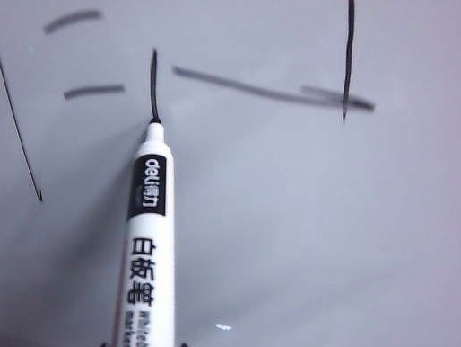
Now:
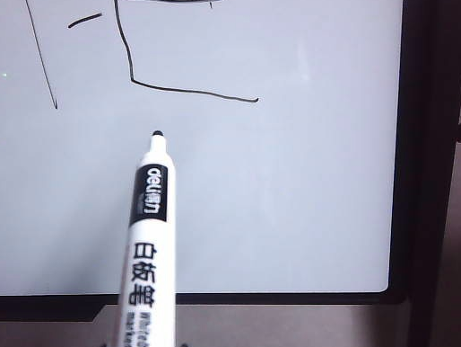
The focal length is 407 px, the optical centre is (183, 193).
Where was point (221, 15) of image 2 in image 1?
[355, 134]
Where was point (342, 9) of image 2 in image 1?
out of view
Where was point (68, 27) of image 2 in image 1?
[58, 96]
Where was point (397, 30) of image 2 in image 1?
out of view
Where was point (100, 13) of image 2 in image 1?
[117, 86]
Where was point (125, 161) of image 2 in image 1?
hidden
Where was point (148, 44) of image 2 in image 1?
[198, 151]
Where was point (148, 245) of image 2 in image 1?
moved
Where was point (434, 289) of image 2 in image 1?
out of view
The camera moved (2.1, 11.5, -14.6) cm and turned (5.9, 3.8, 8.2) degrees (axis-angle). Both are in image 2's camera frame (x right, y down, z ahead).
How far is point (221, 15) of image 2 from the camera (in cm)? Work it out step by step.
In image 1: (355, 134)
Lens distortion: small
Corrected for the turn = (355, 134) rotated by (-5.9, -3.8, -8.2) degrees = (315, 156)
Disparity in y = 156 − 15 = 141 px
Pixels from centre = 156 − 193 = -37 px
Depth = (focal length × move down − pixels from centre × move ahead) / disparity = (407 × 11.5 − (-37) × (-14.6)) / 141 = (4680.5 − 540.2) / 141 = 4140.3 / 141 = 29.4 cm
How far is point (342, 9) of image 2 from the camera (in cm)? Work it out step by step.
In image 1: out of view, so can't triangulate
Estimated depth ≈ 28.0 cm
